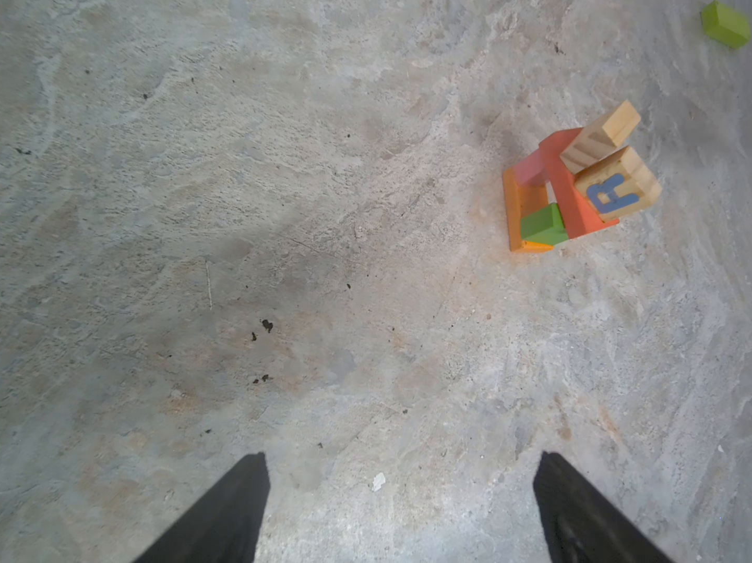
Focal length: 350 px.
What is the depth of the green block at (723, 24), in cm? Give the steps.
True span ≈ 6.4 cm
Edges: (701, 13), (750, 37)
Span in pixels = √((750 - 701)² + (37 - 13)²) = 55 px
Distance from the camera = focal length × true span / span in pixels = 350 × 6.4 / 55 = 40.7 cm
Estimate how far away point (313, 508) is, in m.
0.186
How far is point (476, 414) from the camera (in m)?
0.227
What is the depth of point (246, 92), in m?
0.209
